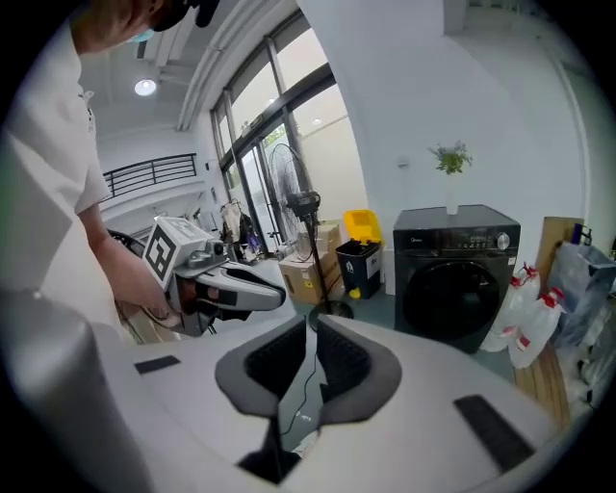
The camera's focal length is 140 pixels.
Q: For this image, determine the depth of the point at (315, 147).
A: By my estimate, the point at (315, 147) is 5.6 feet from the camera.
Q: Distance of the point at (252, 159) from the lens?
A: From the lens, the point at (252, 159) is about 8.3 feet away.
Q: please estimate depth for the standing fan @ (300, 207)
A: Along the camera's viewing axis, the standing fan @ (300, 207) is 2.9 feet out.
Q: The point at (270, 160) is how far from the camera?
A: The photo places the point at (270, 160) at a depth of 7.4 feet.
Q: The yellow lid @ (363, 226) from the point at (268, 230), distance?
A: The vector from the yellow lid @ (363, 226) to the point at (268, 230) has a length of 7.2 feet.
